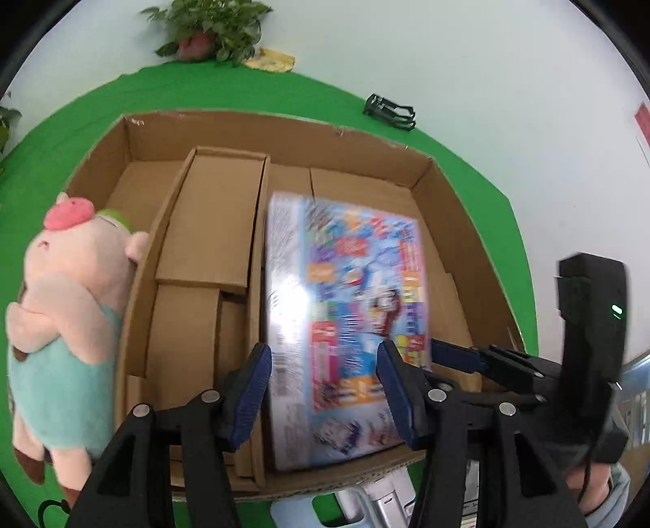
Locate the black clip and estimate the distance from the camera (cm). <389, 111>, 57.9 cm
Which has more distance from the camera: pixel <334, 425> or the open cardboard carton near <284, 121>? open cardboard carton near <284, 121>
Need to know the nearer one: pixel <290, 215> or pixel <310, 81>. pixel <290, 215>
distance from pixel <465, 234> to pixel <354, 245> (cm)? 18.4
